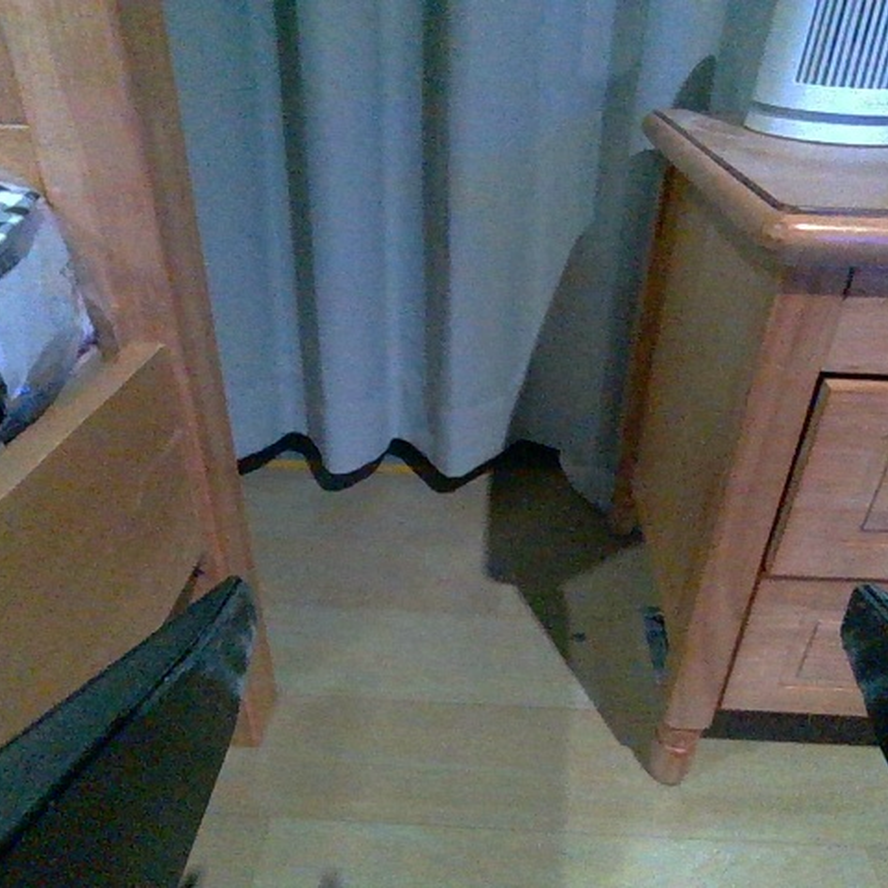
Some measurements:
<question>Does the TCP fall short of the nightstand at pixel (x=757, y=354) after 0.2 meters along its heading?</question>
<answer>yes</answer>
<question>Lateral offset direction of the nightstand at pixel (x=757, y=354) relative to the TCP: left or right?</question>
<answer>right</answer>
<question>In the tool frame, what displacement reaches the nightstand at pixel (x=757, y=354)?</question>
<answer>0.148 meters right / 0.089 meters down / 0.310 meters forward</answer>
